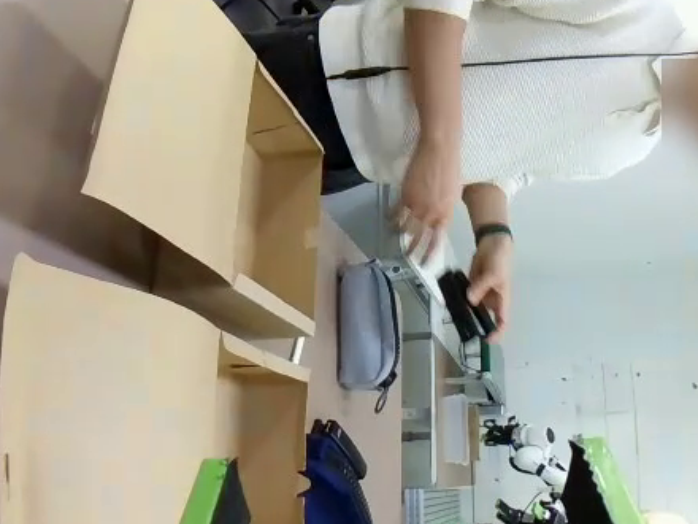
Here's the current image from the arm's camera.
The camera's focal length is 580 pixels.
what's the real distance the spot at pixel (161,256) to the spot at pixel (129,72) -> 21.1 centimetres.
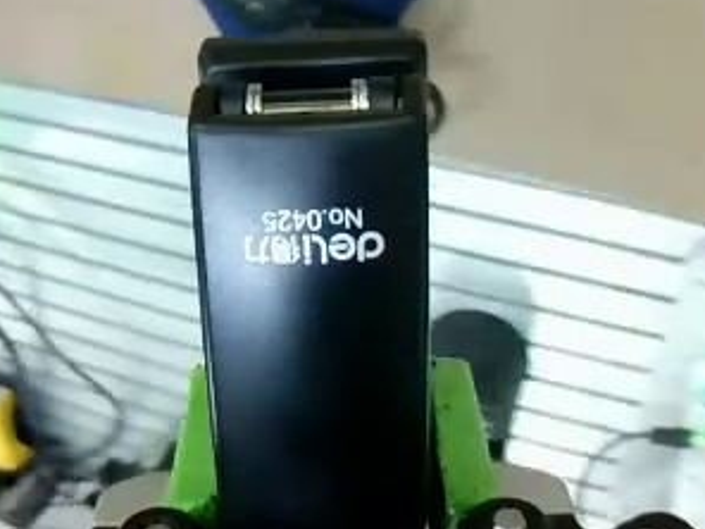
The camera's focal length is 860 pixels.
what's the real distance the spot at pixel (670,15) to the spot at pixel (39,32) -> 29.8 centimetres.
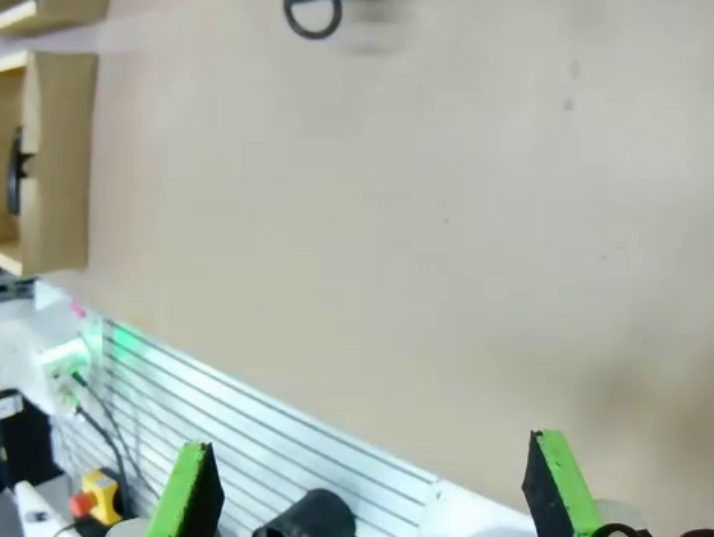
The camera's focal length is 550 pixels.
what's the real distance the spot at pixel (149,437) to the spot at pixel (543,5) -> 79.0 centimetres.
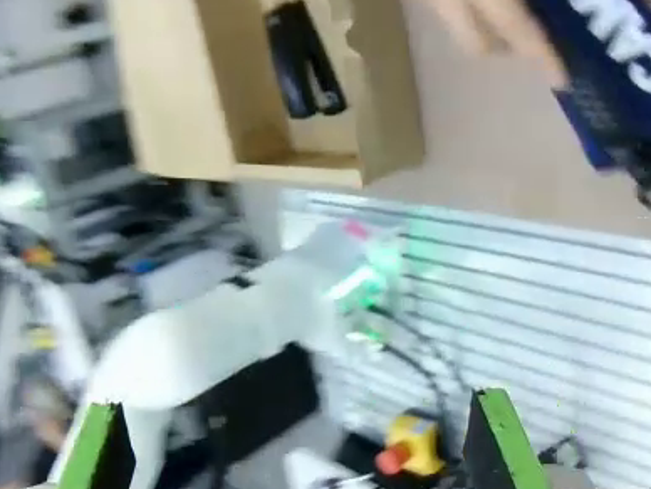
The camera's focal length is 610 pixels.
what's the real distance the spot at pixel (497,407) to the spot at pixel (284,422) -> 240.4 centimetres.
